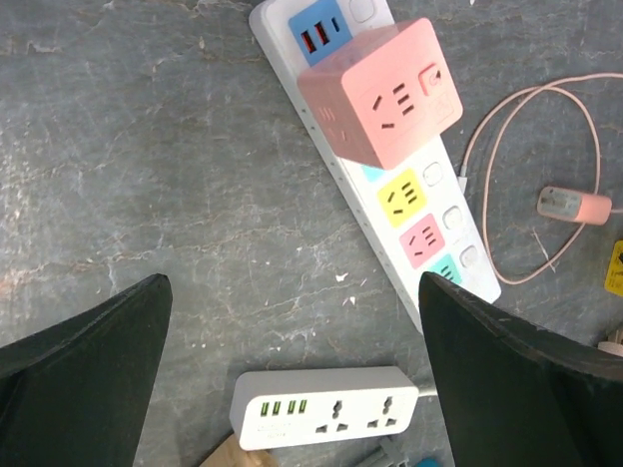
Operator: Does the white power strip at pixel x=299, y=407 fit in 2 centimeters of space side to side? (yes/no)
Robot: no
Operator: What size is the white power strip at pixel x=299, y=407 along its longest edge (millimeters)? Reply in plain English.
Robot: Based on the photo, the length of the white power strip at pixel x=299, y=407 is estimated at 163 millimeters.
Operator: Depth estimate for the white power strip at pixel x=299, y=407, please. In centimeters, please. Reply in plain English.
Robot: Measured from the camera, the white power strip at pixel x=299, y=407 is 33.0 centimeters away.
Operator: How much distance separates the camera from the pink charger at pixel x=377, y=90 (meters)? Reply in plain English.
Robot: In camera coordinates, the pink charger at pixel x=377, y=90 has a depth of 0.217 meters.
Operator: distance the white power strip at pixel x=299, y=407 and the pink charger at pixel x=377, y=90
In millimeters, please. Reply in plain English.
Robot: The estimated distance from the pink charger at pixel x=377, y=90 to the white power strip at pixel x=299, y=407 is 239 millimeters.
